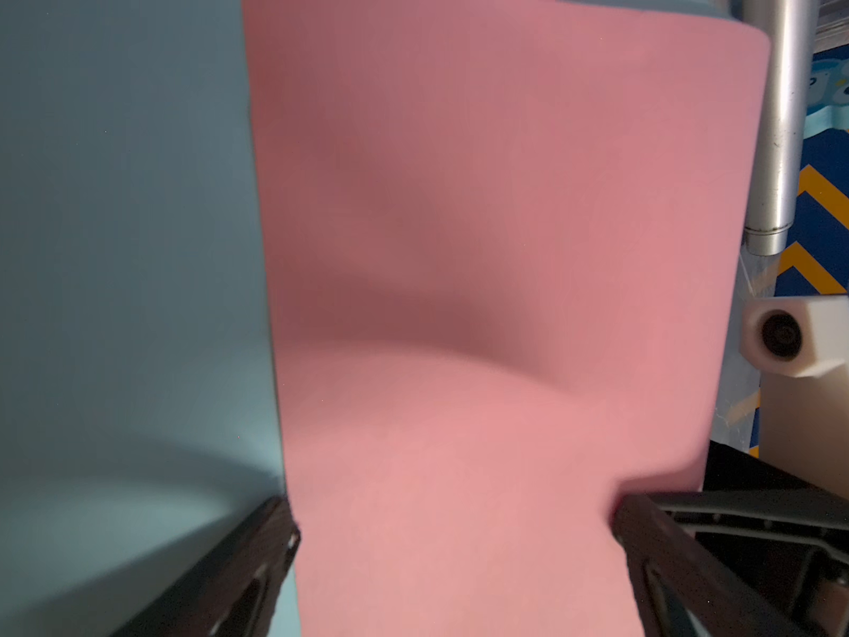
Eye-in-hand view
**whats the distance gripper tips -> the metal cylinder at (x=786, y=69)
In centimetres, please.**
30.5 centimetres

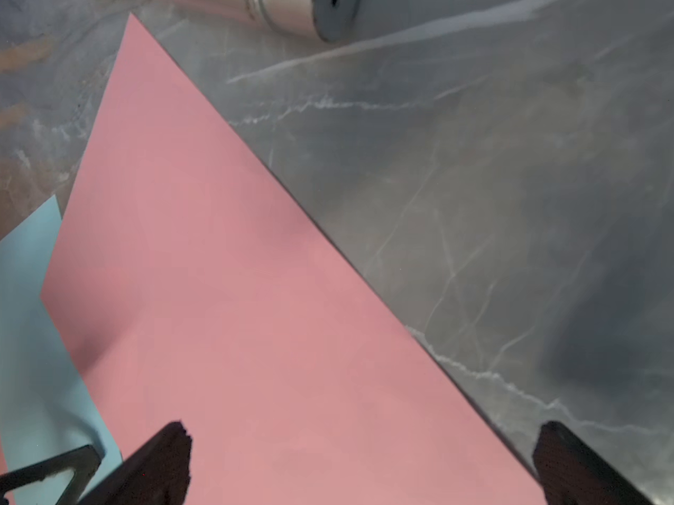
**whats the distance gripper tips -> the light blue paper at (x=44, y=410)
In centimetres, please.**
33.0 centimetres

